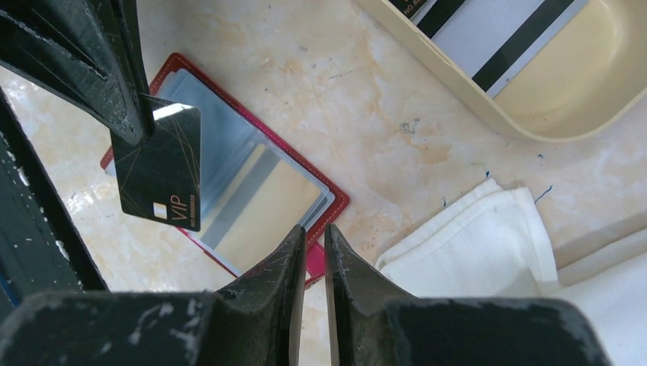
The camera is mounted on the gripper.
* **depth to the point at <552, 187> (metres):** 0.220
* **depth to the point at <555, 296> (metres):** 0.205
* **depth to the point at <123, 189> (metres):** 0.196
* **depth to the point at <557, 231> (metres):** 0.225
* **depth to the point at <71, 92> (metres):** 0.163
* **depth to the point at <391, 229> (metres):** 0.235
